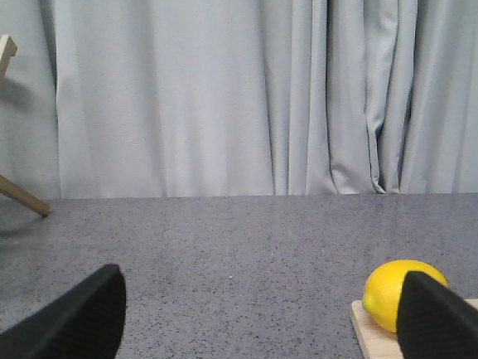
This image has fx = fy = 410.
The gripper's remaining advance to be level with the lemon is 225 mm.
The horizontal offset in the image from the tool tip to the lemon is 114 mm to the right.
